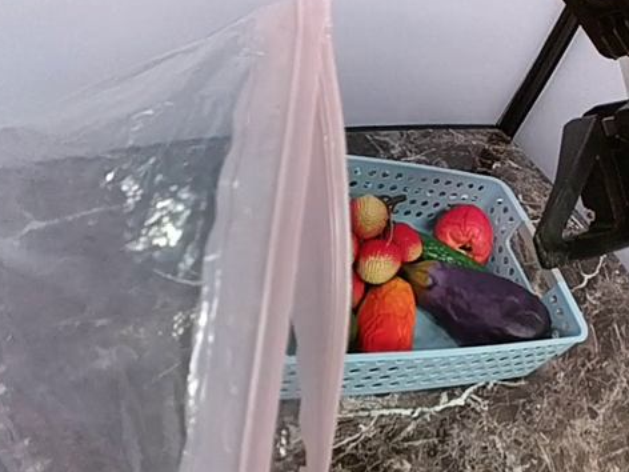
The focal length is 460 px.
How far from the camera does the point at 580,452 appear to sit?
35.9 centimetres

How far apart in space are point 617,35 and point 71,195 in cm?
45.7

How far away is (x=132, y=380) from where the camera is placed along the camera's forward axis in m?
0.315

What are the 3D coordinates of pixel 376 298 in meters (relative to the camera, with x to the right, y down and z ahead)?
(0.050, 0.050, 0.365)

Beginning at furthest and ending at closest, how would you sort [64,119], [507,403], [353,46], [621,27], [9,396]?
1. [353,46]
2. [64,119]
3. [507,403]
4. [9,396]
5. [621,27]

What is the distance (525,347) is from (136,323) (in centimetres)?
31.1

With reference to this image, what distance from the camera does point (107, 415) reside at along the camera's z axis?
11.43 inches

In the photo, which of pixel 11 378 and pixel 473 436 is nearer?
pixel 11 378

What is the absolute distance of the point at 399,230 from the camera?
0.408 meters

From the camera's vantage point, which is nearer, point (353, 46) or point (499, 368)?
point (499, 368)

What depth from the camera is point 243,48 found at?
18.82 inches

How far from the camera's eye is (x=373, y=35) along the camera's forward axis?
21.70 inches

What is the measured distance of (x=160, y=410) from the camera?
30.6 cm

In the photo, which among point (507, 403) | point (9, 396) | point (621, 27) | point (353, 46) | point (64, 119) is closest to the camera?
point (621, 27)

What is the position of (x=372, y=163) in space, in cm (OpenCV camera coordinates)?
(5.5, -6.9, 42.9)

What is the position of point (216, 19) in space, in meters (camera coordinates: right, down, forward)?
(-0.103, -0.232, 0.444)

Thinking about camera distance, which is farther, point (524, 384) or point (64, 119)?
point (64, 119)

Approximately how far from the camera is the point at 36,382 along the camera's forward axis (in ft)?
0.940

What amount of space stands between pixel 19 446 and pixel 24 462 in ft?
0.041

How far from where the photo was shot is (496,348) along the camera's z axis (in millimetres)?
318

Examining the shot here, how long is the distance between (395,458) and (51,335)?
0.945 ft

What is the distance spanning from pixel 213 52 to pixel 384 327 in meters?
0.342

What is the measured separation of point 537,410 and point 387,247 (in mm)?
221
